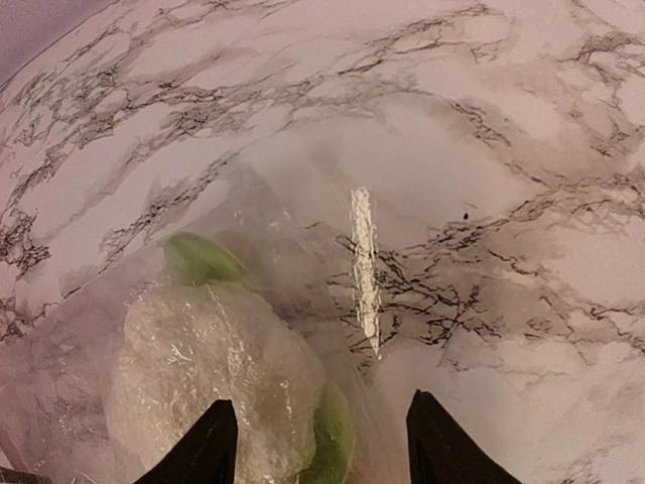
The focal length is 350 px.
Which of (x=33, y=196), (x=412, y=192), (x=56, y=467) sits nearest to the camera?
(x=412, y=192)

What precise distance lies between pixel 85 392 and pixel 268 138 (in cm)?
23.2

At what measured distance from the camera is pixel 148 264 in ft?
0.697

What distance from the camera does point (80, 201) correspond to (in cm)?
24.6

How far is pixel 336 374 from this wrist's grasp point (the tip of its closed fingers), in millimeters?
78

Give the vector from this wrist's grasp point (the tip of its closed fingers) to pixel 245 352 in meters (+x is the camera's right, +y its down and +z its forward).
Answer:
(-0.029, -0.008, 0.032)

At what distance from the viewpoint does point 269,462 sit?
4.44 inches

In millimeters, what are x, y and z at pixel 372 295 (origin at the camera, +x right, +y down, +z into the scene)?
(29, 29, 173)

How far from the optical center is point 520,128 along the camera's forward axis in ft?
0.556

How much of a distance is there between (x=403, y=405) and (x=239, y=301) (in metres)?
0.097

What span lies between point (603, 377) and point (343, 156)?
19.3 centimetres

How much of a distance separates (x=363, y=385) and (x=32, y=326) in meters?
0.292

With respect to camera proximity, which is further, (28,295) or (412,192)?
(28,295)

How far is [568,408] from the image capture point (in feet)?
0.436

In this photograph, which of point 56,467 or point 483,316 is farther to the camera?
point 56,467

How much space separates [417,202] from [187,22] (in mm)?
260

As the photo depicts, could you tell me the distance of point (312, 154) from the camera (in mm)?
198

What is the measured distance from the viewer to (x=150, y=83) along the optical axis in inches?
9.94

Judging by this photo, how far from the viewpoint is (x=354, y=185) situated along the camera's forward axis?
0.616ft

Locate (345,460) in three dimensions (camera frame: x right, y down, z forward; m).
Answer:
(0.014, 0.102, 0.138)

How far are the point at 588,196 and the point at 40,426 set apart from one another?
453 millimetres

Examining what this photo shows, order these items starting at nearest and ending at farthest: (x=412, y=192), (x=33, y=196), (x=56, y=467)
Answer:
(x=412, y=192), (x=56, y=467), (x=33, y=196)

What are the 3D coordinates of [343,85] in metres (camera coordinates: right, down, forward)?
(0.018, -0.096, 0.203)

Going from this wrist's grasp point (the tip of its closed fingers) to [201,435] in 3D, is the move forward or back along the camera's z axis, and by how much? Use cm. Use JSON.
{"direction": "back", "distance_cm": 2.3}

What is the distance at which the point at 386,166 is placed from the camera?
7.29 inches

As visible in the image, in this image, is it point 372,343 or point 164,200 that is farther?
point 164,200

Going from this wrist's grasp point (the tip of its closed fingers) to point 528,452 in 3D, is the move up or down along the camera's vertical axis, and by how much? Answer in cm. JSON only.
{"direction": "down", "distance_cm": 6.0}
